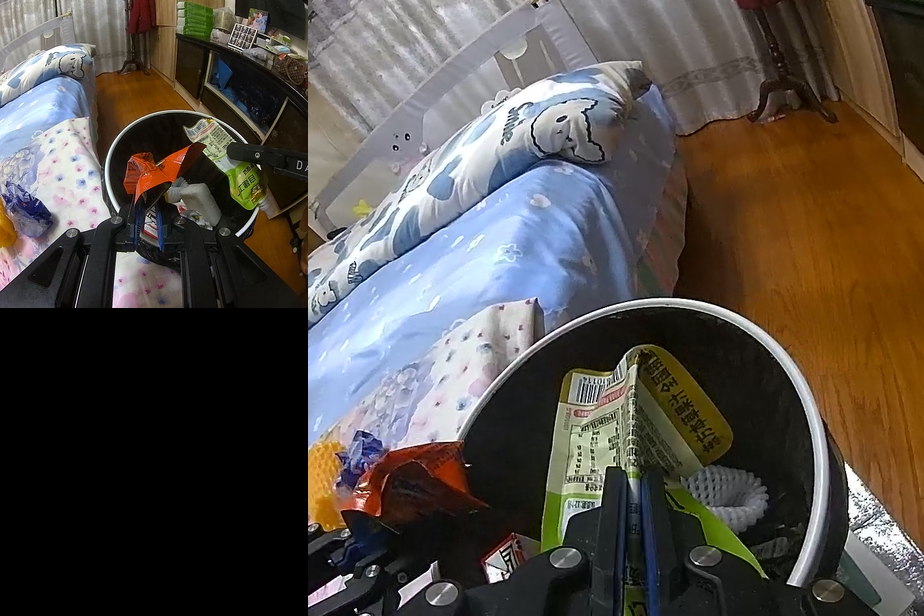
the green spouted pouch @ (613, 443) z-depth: 0.128m
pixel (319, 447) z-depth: 0.283m
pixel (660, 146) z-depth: 1.134m
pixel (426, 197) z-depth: 0.969m
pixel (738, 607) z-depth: 0.053m
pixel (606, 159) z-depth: 0.763m
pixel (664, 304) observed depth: 0.202m
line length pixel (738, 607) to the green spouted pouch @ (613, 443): 0.079m
